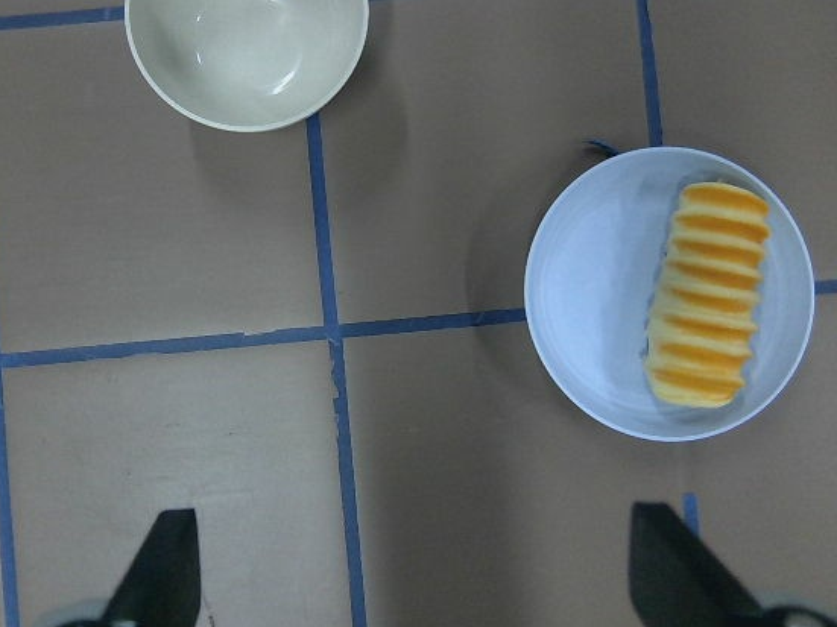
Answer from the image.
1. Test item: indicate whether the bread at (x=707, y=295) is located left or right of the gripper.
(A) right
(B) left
A
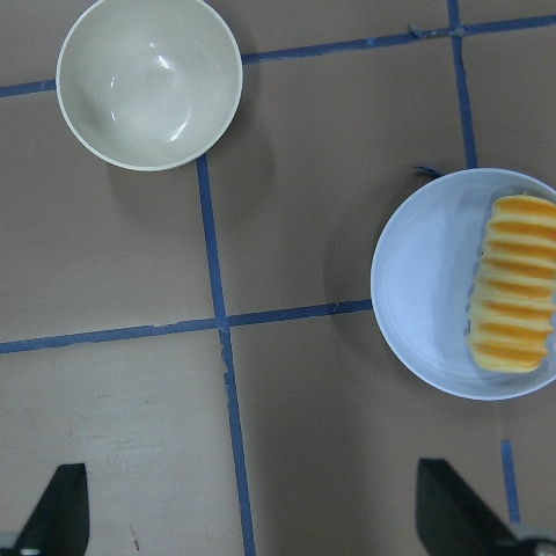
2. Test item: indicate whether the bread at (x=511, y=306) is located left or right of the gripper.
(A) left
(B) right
B
